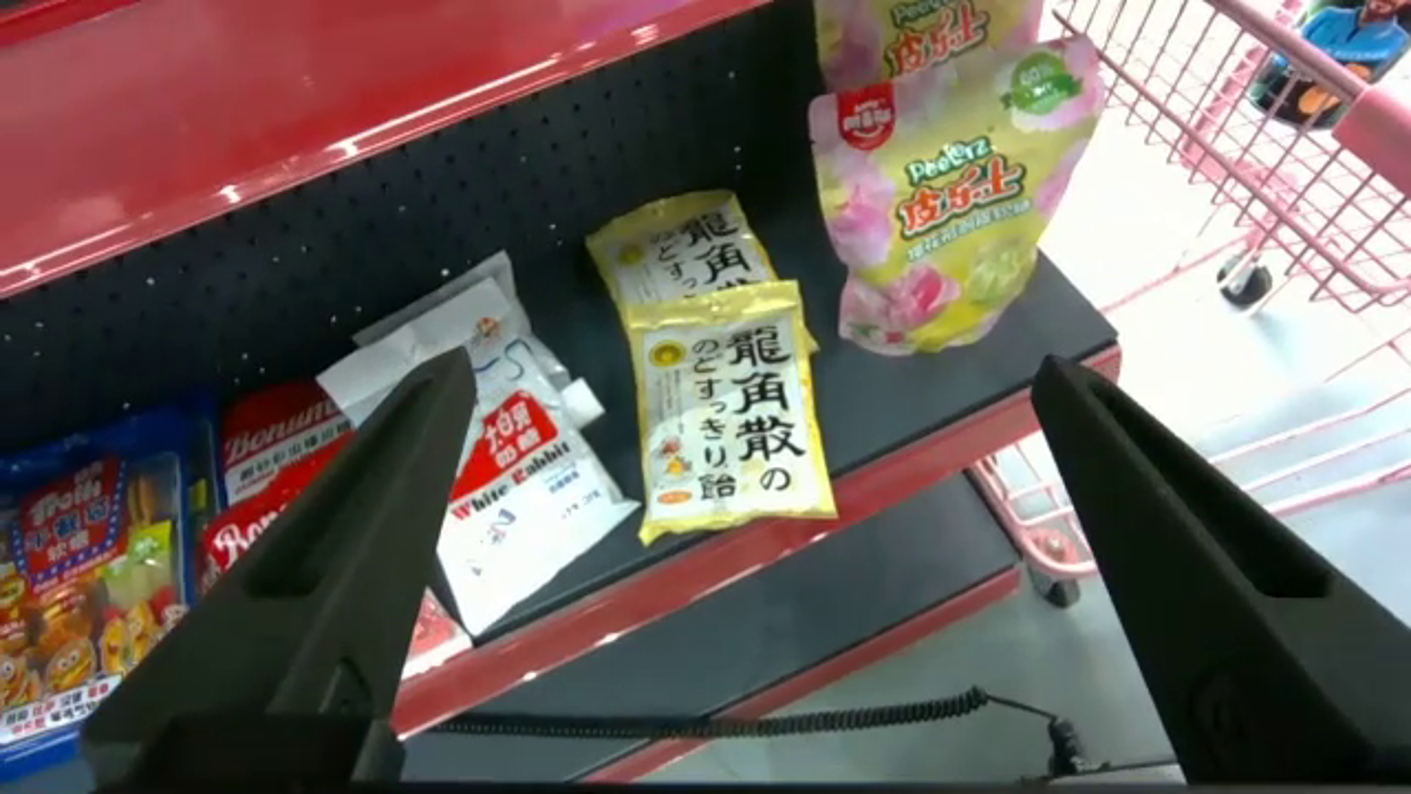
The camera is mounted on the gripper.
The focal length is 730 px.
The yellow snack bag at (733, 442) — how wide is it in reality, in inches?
4.8
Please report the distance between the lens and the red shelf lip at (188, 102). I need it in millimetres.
126
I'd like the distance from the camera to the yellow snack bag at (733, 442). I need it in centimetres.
49.4
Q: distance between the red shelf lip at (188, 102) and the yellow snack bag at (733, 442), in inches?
15.4
